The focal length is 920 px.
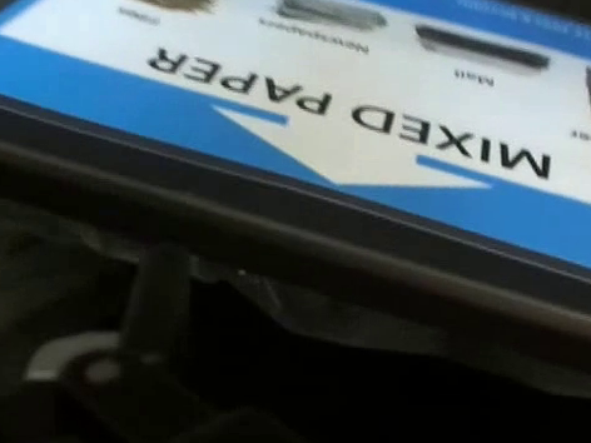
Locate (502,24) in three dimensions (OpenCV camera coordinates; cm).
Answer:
(9.8, -9.4, 43.3)

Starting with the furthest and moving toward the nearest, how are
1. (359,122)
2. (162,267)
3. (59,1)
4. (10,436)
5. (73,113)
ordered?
(59,1) > (359,122) > (73,113) > (162,267) > (10,436)

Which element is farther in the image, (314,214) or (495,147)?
(495,147)

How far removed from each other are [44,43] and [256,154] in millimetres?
95

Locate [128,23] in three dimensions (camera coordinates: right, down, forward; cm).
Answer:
(-6.6, -7.8, 35.4)

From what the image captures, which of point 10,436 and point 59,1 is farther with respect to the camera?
point 59,1

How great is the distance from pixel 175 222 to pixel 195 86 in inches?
2.65

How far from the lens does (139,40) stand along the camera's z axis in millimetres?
343

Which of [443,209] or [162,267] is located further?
[443,209]

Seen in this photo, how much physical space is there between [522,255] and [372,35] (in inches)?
5.82

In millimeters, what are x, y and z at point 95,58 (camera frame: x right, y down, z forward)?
(-72, -59, 324)

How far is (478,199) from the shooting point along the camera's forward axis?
296 mm

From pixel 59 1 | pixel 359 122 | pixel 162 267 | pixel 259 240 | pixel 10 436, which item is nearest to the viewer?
pixel 10 436

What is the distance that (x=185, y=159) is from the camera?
282 millimetres

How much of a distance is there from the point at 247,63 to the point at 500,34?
0.140 metres

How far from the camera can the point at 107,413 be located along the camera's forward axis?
103 mm

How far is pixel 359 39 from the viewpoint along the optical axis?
384 millimetres

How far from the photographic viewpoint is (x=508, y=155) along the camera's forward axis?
323mm

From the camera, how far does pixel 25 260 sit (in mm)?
400

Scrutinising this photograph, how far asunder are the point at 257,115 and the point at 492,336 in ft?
0.349

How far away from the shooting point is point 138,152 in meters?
0.281

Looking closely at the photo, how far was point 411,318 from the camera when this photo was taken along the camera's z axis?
0.897ft

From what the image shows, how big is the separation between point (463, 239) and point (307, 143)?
0.202 feet
